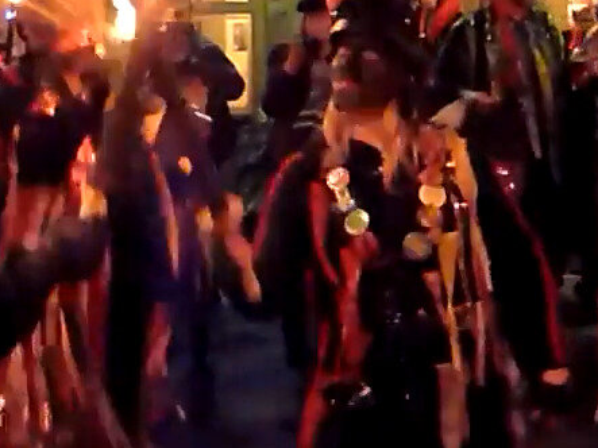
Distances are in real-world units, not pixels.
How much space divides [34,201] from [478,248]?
200 cm

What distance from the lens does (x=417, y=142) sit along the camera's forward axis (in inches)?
139

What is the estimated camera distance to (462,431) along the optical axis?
3518 millimetres

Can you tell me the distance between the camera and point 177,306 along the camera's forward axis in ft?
21.0

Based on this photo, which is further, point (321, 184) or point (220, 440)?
point (220, 440)

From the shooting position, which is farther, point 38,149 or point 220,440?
point 220,440

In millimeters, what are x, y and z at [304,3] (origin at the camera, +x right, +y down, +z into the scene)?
(29, -1223, 7856)

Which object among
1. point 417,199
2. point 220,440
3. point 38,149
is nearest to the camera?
point 417,199

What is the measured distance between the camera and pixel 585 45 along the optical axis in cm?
775

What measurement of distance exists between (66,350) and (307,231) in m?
1.73

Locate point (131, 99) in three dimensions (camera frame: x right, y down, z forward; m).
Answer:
(-0.35, -0.26, 2.98)

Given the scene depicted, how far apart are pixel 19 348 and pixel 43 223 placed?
457 millimetres

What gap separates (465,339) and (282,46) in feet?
14.8

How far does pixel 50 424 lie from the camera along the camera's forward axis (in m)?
5.08

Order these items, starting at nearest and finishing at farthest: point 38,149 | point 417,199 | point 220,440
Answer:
point 417,199 < point 38,149 < point 220,440

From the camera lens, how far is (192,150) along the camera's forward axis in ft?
21.1

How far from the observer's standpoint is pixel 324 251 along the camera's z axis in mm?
3574

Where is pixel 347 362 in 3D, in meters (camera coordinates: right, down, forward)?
(0.12, 0.35, 3.58)

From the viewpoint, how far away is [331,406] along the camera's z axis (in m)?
3.61

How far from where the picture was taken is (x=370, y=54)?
3.51 meters

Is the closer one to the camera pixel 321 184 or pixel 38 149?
pixel 321 184

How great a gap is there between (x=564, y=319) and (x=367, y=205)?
4801 mm

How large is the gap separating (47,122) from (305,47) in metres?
2.70
